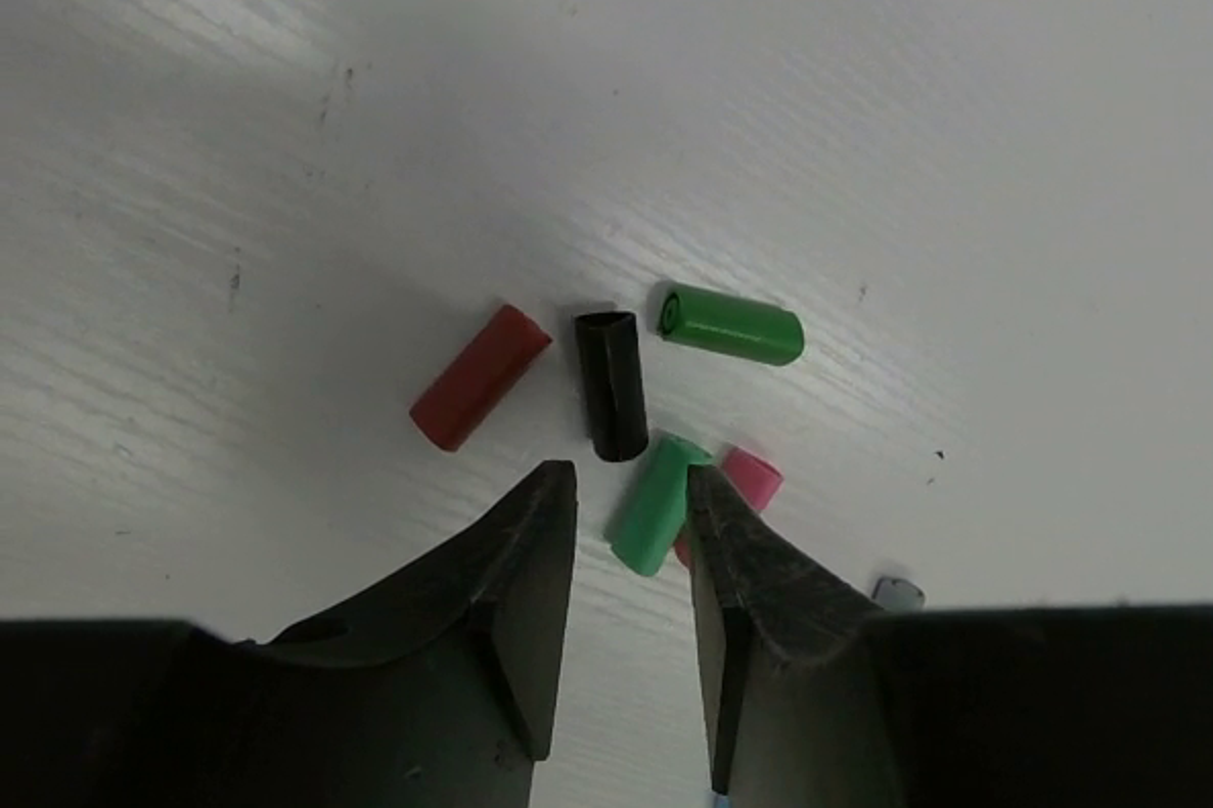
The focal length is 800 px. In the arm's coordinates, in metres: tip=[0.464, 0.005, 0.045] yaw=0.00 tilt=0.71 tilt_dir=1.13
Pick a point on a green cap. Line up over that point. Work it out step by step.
Green cap: pixel (643, 530)
Spot straight below the gripper: (598, 443)
Offset right in the picture ≈ 0.011 m
Offset up in the picture ≈ -0.024 m
Picture right, in the arm's axes = (cos(yaw), sin(yaw)) = (cos(0.00), sin(0.00)) = (1.000, 0.000)
Picture up, in the arm's axes = (-sin(yaw), cos(yaw)) = (0.000, 1.000)
Move = offset right × picture right + offset up × picture up = 0.011 × (1.000, 0.000) + (-0.024) × (0.000, 1.000) = (0.011, -0.024) m
New position = tip + move = (0.464, 0.005) + (0.011, -0.024) = (0.475, -0.019) m
Length of the move = √(0.011² + (-0.024)²) = 0.026 m
Lined up before moving (within 0.02 m)? 0.026 ≥ 0.02, so no
